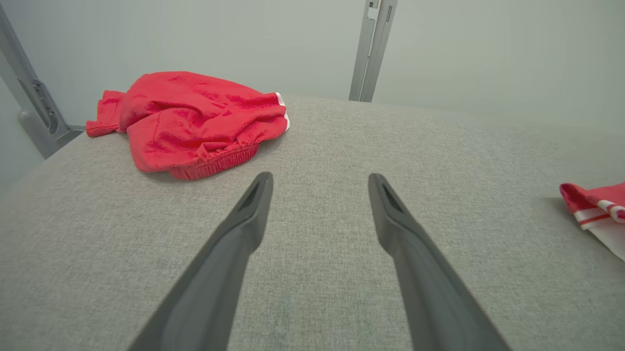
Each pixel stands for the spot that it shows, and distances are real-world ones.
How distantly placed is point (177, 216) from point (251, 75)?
1.959 ft

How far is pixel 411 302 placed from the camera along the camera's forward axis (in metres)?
0.07

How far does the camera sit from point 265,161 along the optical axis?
25.7 cm

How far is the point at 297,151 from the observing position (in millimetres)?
273

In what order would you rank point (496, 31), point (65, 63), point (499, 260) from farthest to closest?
point (65, 63)
point (496, 31)
point (499, 260)

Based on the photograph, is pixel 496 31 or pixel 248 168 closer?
pixel 248 168

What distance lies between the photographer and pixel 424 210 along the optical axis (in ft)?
0.72

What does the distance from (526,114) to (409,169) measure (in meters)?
0.75

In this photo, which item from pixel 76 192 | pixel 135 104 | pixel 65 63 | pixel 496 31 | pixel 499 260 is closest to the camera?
pixel 499 260

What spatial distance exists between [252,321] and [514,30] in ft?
2.80

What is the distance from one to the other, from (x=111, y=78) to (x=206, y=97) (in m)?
0.69

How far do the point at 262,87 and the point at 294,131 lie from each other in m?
0.47

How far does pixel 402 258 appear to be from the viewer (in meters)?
0.07

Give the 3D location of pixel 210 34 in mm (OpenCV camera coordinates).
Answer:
(-278, -359, 638)

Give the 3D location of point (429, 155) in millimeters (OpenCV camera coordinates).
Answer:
(143, -13, 288)

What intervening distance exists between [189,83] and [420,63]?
1.990ft

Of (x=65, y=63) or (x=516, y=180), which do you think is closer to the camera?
(x=516, y=180)

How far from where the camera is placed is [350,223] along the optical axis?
7.99 inches

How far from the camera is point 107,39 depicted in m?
0.65

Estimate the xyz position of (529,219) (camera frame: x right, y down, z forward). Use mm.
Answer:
(209, 52, 221)

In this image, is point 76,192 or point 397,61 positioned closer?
point 76,192

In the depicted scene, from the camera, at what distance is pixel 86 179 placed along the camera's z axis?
0.22 meters

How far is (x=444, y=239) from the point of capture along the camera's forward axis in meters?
0.20
